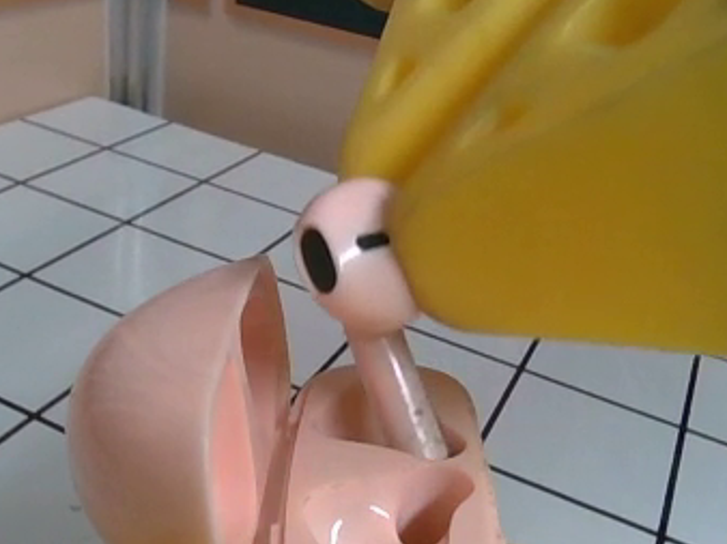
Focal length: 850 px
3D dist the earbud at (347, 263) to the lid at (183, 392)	2 cm.
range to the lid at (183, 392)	7 cm.
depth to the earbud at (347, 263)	8 cm.
